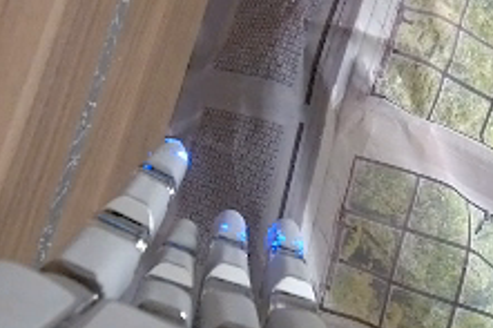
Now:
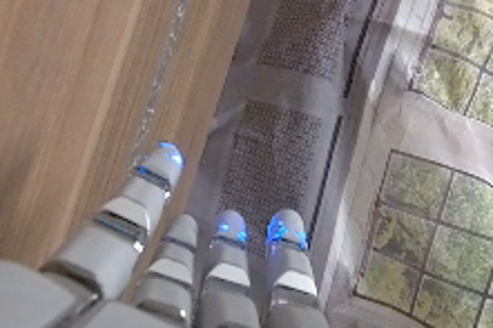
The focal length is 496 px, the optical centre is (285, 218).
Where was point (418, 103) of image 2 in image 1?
[381, 108]
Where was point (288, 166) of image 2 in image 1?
[249, 175]
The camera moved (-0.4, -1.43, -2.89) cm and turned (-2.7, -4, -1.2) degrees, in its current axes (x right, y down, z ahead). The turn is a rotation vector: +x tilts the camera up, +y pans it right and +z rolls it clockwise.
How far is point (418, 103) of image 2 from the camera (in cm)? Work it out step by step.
Match in image 1: (381, 108)
Lens distortion: small, but non-square pixels can throw off triangulation
Depth ~ 55.3 cm
